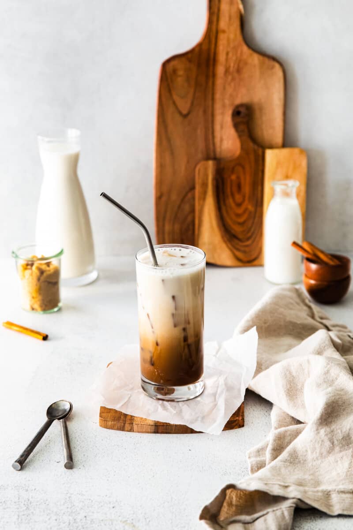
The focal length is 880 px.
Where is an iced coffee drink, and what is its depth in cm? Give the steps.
Pixel: (171, 321)
Edges: (170, 244), (172, 399)
Span in the image = √((172 - 170)² + (399 - 244)²) = 155 px
True span ≈ 16.0 cm
Depth = focal length × true span / span in the image = 880 × 16.0 / 155 = 90.8 cm
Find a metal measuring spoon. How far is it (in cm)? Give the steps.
Pixel: (51, 416)
Edges: (13, 468), (66, 400)
Span in the image = √((66 - 13)² + (468 - 400)²) = 86 px
True span ≈ 8.8 cm
Depth = focal length × true span / span in the image = 880 × 8.8 / 86 = 90.0 cm
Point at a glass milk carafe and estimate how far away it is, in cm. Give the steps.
Pixel: (65, 207)
Edges: (54, 130), (76, 284)
Span in the image = √((76 - 54)² + (284 - 130)²) = 156 px
True span ≈ 21.7 cm
Depth = focal length × true span / span in the image = 880 × 21.7 / 156 = 122.4 cm
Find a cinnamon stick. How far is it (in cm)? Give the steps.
Pixel: (321, 254)
Edges: (302, 243), (339, 264)
Span in the image = √((339 - 302)² + (264 - 243)²) = 43 px
True span ≈ 5.7 cm
Depth = focal length × true span / span in the image = 880 × 5.7 / 43 = 116.7 cm
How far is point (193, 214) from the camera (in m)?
1.313
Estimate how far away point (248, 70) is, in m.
1.262
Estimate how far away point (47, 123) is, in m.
1.290
